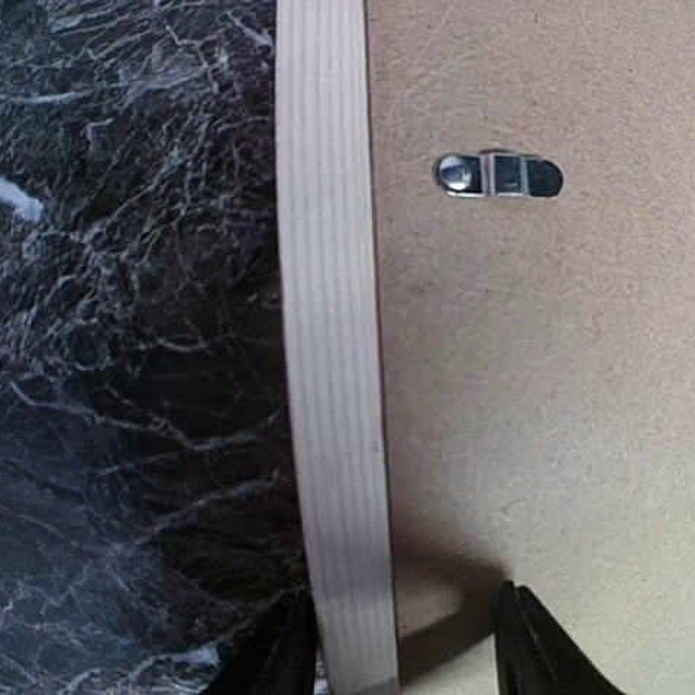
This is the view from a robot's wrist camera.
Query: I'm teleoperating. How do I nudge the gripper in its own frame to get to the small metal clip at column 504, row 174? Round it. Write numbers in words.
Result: right two centimetres / up eight centimetres / forward three centimetres
